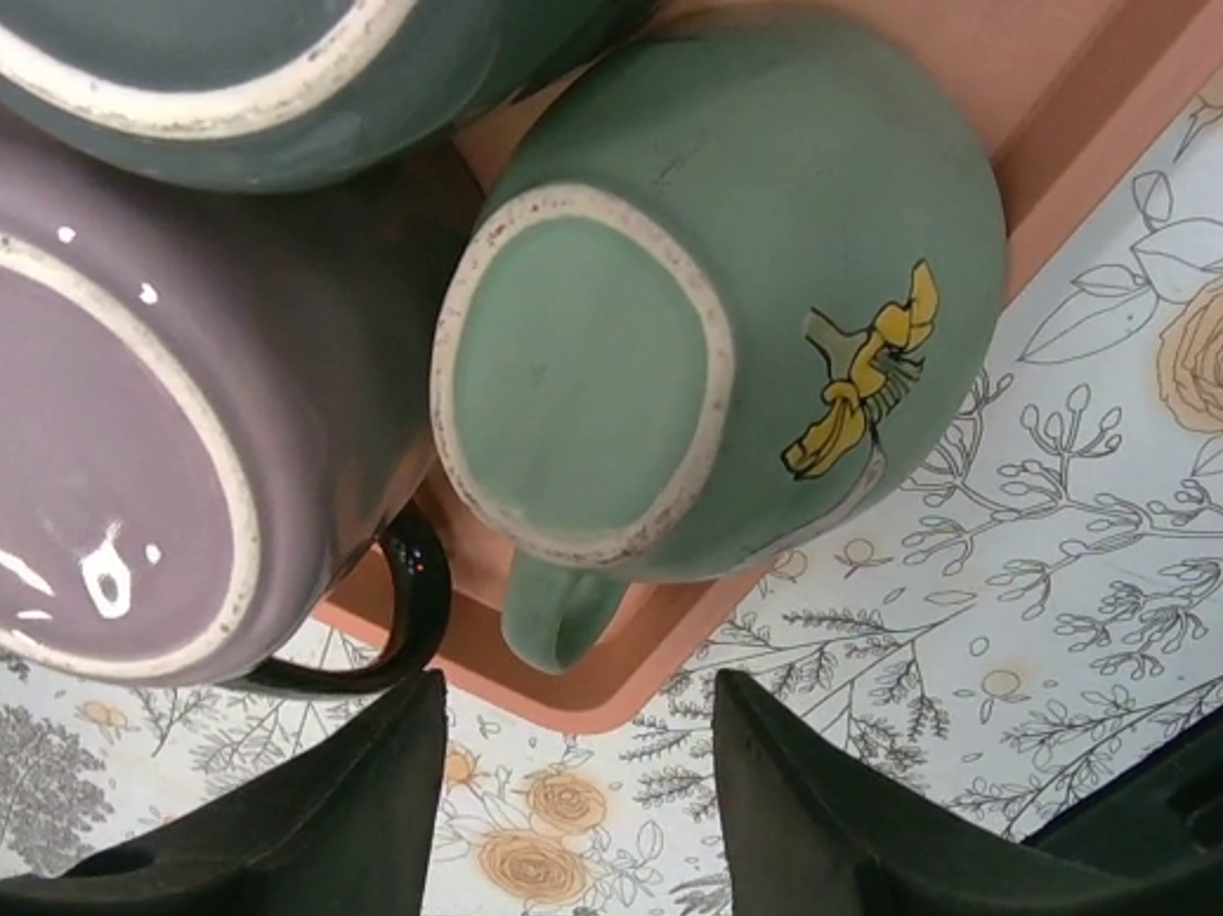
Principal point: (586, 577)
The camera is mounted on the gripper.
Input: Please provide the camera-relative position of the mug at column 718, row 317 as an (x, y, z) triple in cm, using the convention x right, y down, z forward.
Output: [1.5, -3.0, 10.5]
